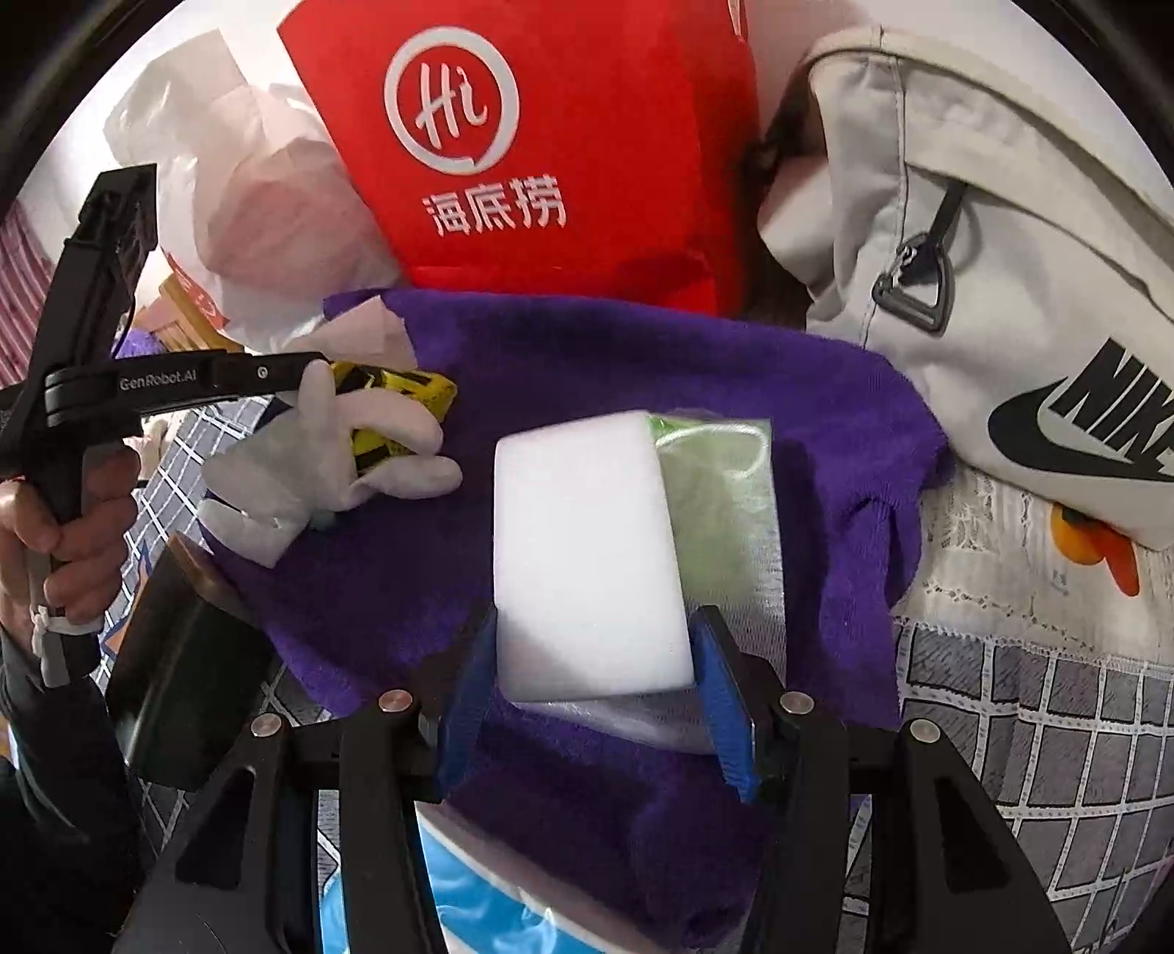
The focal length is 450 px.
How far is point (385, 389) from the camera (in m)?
0.20
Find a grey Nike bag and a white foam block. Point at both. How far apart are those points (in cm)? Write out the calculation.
Grey Nike bag: pixel (899, 249), depth ~ 12.5 cm
White foam block: pixel (588, 601), depth ~ 10.9 cm
Difference across the image ~ 16.9 cm
Depth difference = 12.5 - 10.9 = 1.6 cm
Total distance = sqrt(difference across the image**2 + depth difference**2) = sqrt(16.9**2 + 1.6**2) = 17.0 cm
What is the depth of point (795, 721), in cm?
6.6
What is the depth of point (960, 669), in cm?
11.6
